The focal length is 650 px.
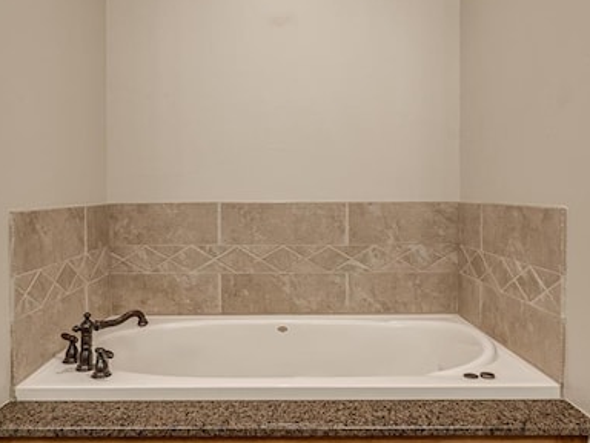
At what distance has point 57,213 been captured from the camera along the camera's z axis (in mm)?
2116

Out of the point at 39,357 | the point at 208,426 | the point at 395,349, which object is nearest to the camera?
the point at 208,426

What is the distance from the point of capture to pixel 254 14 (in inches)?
105

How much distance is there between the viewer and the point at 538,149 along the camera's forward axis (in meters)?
1.94

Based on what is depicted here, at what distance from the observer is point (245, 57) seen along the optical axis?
2.67 meters

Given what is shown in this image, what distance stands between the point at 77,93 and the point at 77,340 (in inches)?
34.4

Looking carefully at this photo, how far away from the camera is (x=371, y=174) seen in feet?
8.89

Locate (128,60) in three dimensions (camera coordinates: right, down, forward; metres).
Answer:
(-0.69, -0.66, 2.66)

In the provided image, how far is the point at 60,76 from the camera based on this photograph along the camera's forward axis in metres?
2.16

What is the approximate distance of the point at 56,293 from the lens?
2.13 m

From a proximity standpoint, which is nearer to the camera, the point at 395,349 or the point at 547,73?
the point at 547,73

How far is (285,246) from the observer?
2.71 m

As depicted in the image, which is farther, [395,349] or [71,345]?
[395,349]

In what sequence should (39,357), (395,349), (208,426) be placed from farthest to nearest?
(395,349) → (39,357) → (208,426)

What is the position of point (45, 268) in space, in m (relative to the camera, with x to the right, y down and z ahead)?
(-0.77, 0.14, 2.02)

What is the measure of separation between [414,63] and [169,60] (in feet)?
3.31

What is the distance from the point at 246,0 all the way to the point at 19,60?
1.11 metres

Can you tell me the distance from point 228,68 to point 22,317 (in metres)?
1.31

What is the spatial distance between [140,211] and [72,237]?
1.54 ft

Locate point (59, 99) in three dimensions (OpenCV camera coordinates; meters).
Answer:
(-0.78, -0.40, 2.14)

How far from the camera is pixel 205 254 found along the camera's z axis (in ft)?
8.88

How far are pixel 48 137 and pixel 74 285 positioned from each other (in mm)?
549

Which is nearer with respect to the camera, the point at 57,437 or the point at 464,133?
the point at 57,437
